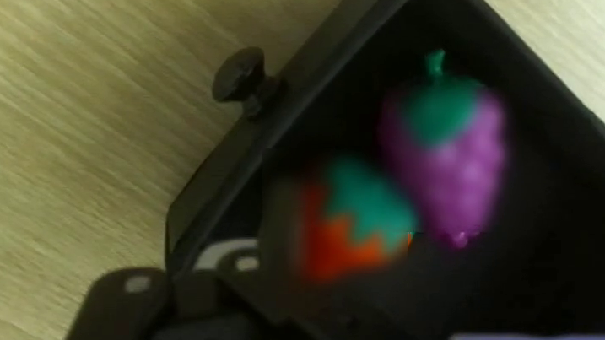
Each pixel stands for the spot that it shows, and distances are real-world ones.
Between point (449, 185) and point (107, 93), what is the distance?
0.134m

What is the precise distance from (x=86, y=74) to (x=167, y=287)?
154 millimetres

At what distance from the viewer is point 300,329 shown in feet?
0.302

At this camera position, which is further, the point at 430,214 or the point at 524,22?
the point at 524,22

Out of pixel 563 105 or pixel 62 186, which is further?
pixel 62 186

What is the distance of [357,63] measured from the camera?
248 mm

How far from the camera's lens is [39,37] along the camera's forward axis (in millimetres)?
236

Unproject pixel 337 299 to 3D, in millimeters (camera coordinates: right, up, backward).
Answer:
(6, -20, -98)

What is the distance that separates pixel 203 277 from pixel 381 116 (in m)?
0.126

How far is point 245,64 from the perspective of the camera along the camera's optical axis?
0.209 meters

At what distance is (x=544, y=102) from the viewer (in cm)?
22.2

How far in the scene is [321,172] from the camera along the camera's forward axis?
0.227 metres

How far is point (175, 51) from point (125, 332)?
0.164 meters

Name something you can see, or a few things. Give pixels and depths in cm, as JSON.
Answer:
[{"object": "knob", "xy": [241, 75], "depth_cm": 20.5}]

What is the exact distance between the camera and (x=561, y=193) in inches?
11.06

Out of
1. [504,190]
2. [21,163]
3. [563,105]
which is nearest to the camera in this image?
[563,105]

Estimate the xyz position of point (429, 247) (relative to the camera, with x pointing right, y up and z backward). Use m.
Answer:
(0.058, -0.035, -0.278)

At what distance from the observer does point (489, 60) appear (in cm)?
22.0
